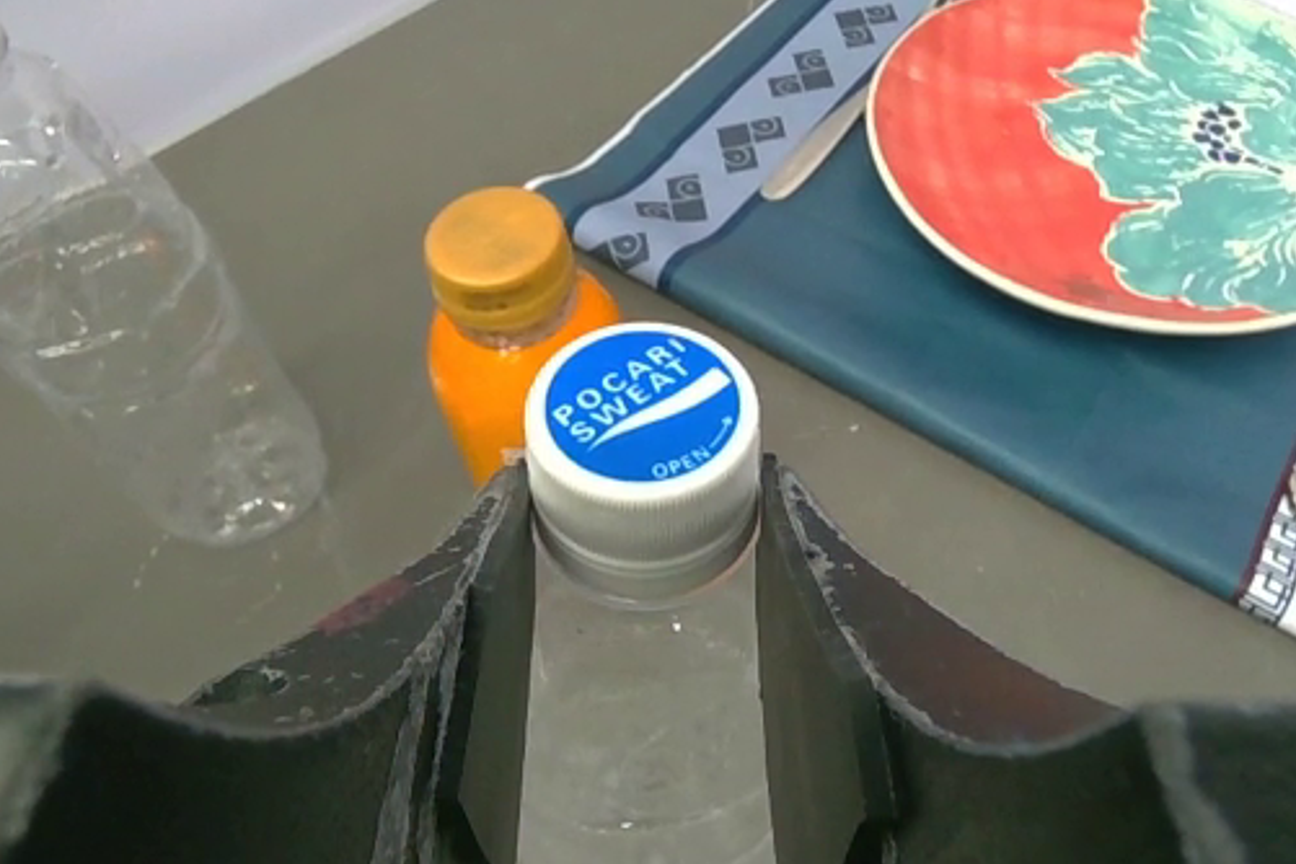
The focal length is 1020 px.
If I tell someone to run a cable straight from the camera to one object, which needs less cable, the cap seen at x=642, y=412 or the bottle seen at x=34, y=228?
A. the cap B. the bottle
Answer:
A. the cap
Would the camera flash's light be stronger by the time it reached the cap seen at x=642, y=412 than at the bottle seen at x=34, y=228?
A. yes B. no
Answer:
A. yes
Is a right pan the correct fix for the red-and-teal plate seen at x=1131, y=151 being off-centre?
A. yes B. no
Answer:
A. yes
If the photo is cropped starting at the lower edge, would the bottle seen at x=34, y=228 be removed before the cap seen at x=642, y=412?
A. no B. yes
Answer:
A. no
When shrinking the frame from the left edge only, which survives the crop longest, the bottle seen at x=34, y=228 or the cap seen at x=642, y=412?
A. the bottle B. the cap
Answer:
B. the cap
Sweeping your eyes across the image from left to right, which do you reach first, the cap seen at x=642, y=412 or the bottle seen at x=34, y=228?
A. the cap B. the bottle
Answer:
B. the bottle
